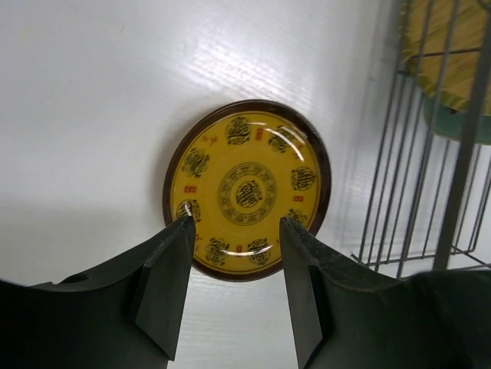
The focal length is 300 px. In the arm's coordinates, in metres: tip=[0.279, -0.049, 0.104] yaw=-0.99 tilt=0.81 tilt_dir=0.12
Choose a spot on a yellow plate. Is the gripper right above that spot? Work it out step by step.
Yellow plate: pixel (249, 167)
Spot straight below the gripper: (190, 190)
Gap right in the image ~ 0.051 m
Gap up in the image ~ 0.016 m
Image right, in the arm's axes = (cos(yaw), sin(yaw)) = (cos(-0.99), sin(-0.99)) = (0.549, -0.836)
Image up, in the arm's axes = (-sin(yaw), cos(yaw)) = (0.836, 0.549)
Move = gap right * image right + gap up * image up = 0.051 * (0.549, -0.836) + 0.016 * (0.836, 0.549) = (0.041, -0.034) m
Goal = tip + move = (0.279, -0.049) + (0.041, -0.034) = (0.320, -0.083) m
Length of the move = sqrt(0.041**2 + (-0.034)**2) = 0.053 m
Lined up (within 0.02 m)? 0.053 >= 0.02, so no
